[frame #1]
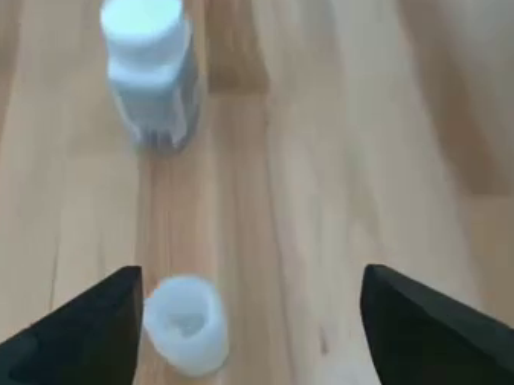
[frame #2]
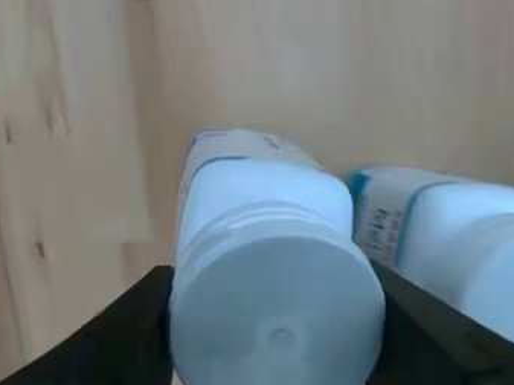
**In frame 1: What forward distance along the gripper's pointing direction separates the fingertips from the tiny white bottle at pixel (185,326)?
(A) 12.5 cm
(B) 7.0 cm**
(B)

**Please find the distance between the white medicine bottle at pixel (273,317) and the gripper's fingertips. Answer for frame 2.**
2.5 cm

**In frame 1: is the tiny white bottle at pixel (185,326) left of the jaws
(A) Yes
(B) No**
(A)

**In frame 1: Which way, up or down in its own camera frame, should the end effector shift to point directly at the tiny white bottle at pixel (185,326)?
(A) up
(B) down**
(B)

